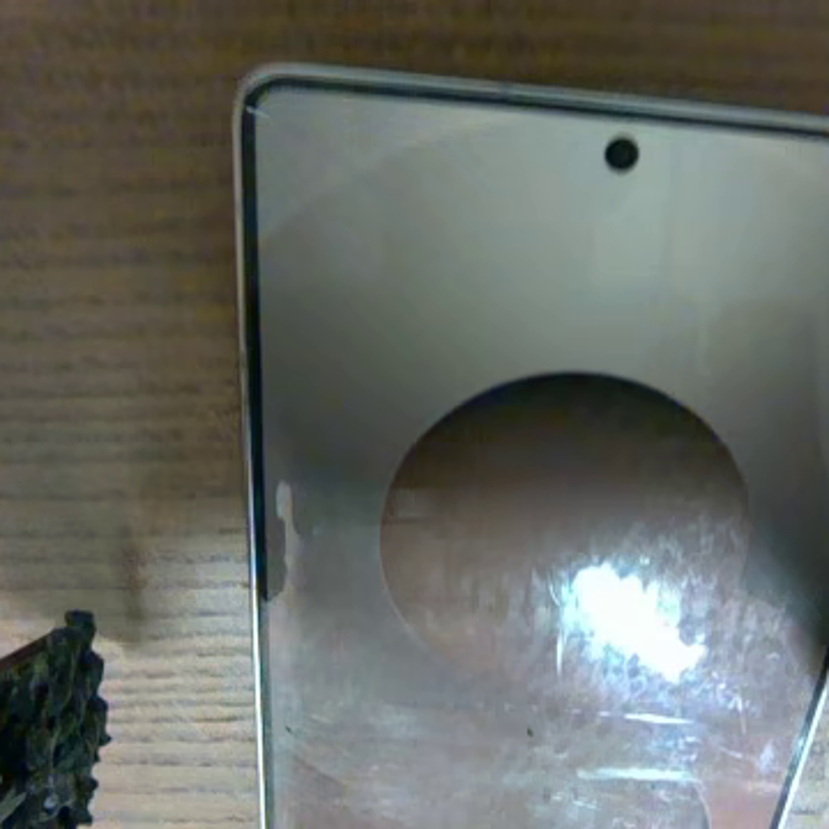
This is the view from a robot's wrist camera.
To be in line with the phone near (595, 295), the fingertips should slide 1.2 centimetres to the right.
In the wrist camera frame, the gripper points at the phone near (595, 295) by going up.
